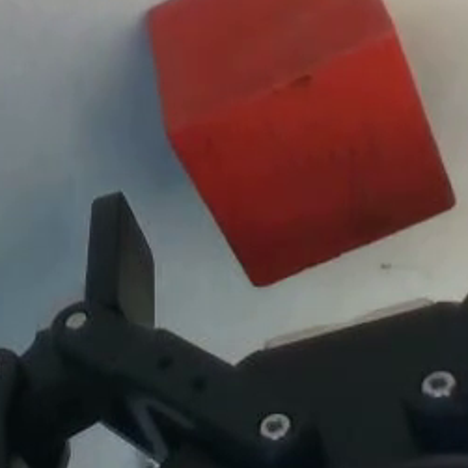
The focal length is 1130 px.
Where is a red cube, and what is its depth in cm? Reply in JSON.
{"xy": [297, 123], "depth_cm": 22.5}
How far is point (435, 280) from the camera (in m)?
0.333
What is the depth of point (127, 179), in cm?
29.5
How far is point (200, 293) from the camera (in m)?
0.326
